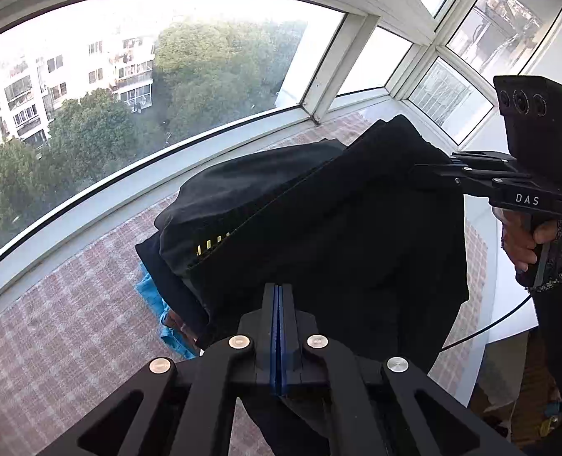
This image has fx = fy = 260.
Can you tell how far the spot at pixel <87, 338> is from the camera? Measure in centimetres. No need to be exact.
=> 23 cm
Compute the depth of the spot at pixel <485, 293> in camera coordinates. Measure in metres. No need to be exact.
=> 0.55 m
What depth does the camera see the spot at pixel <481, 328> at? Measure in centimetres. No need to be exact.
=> 48 cm
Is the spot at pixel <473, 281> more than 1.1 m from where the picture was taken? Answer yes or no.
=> no
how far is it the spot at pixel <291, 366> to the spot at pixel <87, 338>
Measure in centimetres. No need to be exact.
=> 31 cm
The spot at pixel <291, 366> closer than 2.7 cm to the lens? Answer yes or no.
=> no
